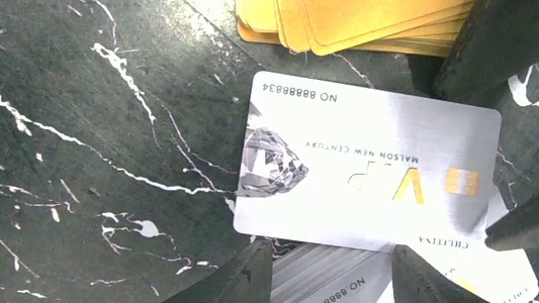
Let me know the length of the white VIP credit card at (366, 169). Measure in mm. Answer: 86
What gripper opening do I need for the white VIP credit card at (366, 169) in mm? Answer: 53
